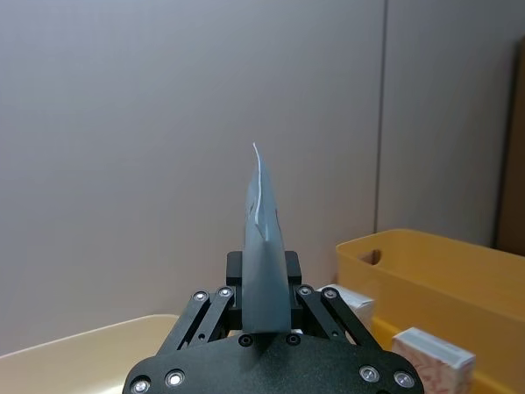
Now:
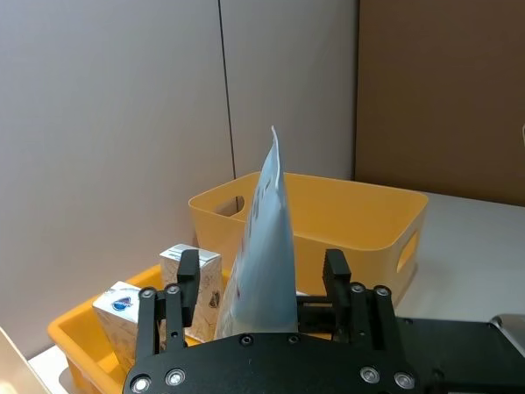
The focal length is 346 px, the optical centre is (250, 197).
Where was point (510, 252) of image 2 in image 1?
out of view
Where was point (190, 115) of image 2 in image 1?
[347, 170]
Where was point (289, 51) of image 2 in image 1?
[441, 117]
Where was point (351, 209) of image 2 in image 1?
[502, 280]
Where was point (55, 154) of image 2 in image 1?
[245, 193]
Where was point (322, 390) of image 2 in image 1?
on the gripper
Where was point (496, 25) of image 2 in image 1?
out of view
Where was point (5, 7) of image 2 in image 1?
[237, 84]
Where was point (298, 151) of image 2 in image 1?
[438, 213]
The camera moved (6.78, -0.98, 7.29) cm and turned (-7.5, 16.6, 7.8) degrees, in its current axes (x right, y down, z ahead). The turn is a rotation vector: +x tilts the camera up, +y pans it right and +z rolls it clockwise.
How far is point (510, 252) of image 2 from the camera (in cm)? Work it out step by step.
In image 1: out of view, so can't triangulate
Depth by eye ≈ 53.8 cm
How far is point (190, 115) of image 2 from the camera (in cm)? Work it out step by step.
In image 1: (347, 170)
Lens distortion: small
Corrected for the turn = (347, 170) rotated by (7.5, -16.6, -7.8) degrees = (238, 119)
Parallax in x = 238 − 190 = 48 px
Pixels from centre = 238 − 250 = -12 px
Depth = (focal length × move right − pixels from centre × move ahead) / parallax = (346 × 6.78 − (-12) × 7.29) / 48 = (2345.88 − (-87.48)) / 48 = 2433.36 / 48 = 50.7 cm
